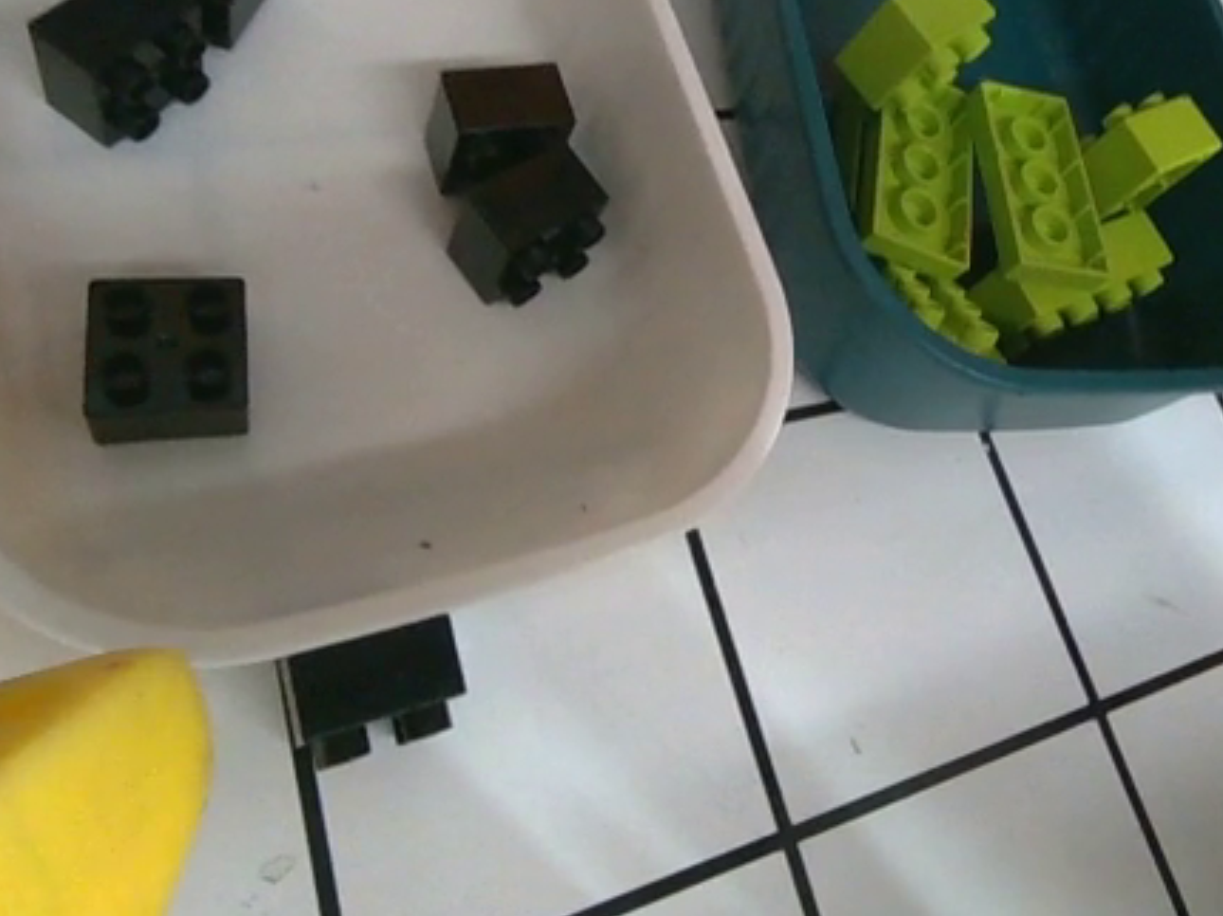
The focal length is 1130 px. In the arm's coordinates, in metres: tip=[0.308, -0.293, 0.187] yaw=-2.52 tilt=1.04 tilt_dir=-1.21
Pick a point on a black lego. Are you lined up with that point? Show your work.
Black lego: pixel (371, 681)
Going straight down, the gripper lands at: (421, 851)
Error right in the image ≈ -0.019 m
Error up in the image ≈ 0.027 m
Image right, in the arm's axes = (cos(yaw), sin(yaw)) = (cos(-2.52), sin(-2.52)) = (-0.813, -0.582)
Image up, in the arm's axes = (-sin(yaw), cos(yaw)) = (0.582, -0.813)
Move = error right * image right + error up * image up = -0.019 * (-0.813, -0.582) + 0.027 * (0.582, -0.813) = (0.031, -0.011) m
Goal = tip + move = (0.308, -0.293) + (0.031, -0.011) = (0.339, -0.304) m
Length of the move = sqrt(0.031^2 + (-0.011)^2) = 0.033 m
Lined up (within 0.02 m)? 0.033 >= 0.02, so no
